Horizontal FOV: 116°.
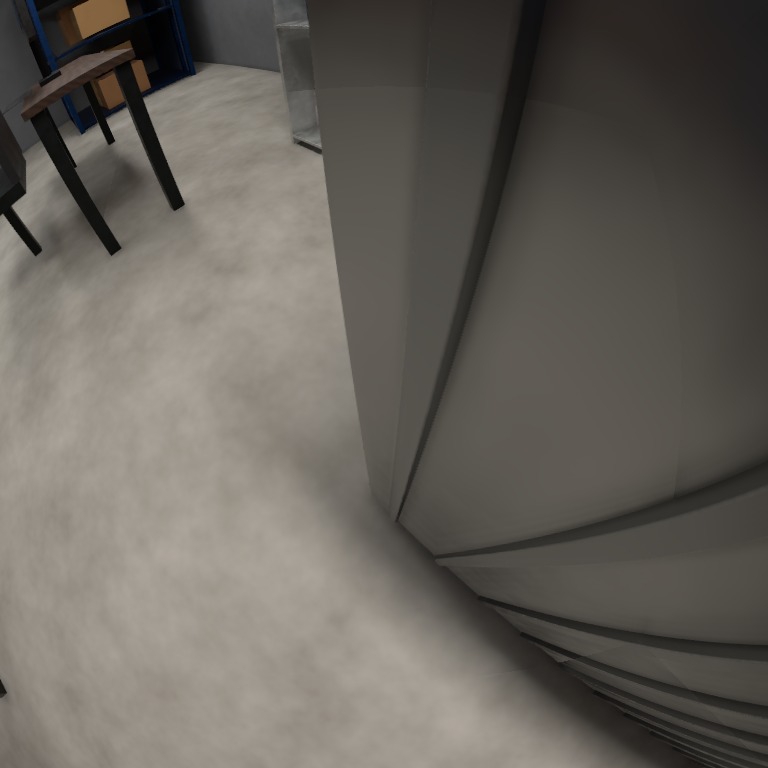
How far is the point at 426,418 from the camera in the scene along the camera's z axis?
0.792 feet

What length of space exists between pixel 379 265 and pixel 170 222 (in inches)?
64.55

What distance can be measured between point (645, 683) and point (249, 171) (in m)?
2.080

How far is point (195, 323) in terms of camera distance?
3.650ft

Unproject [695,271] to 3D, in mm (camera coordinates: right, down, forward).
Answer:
(76, -28, 68)

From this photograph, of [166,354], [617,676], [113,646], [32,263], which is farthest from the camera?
[32,263]

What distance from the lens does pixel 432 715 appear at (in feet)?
2.071

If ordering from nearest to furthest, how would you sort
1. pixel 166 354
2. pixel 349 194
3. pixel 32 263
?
pixel 349 194 < pixel 166 354 < pixel 32 263

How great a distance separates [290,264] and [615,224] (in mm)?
1257

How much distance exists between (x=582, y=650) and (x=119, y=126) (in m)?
3.954

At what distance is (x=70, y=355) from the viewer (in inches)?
41.94

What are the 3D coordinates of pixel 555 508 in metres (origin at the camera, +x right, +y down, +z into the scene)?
(0.105, 0.077, 0.208)

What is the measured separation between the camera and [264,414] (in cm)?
97.4

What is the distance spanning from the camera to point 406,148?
11.4 cm

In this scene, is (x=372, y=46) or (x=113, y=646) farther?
(x=113, y=646)

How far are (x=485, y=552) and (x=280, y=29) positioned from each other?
1.927m

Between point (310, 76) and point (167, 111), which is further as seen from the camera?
point (167, 111)

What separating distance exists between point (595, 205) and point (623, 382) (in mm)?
61

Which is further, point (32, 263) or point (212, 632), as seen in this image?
point (32, 263)

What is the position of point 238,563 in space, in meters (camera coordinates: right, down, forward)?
(-0.350, 0.432, 0.796)

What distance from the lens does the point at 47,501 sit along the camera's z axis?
0.824 metres

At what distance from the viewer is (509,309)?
13.4 cm

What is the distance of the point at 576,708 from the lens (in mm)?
609
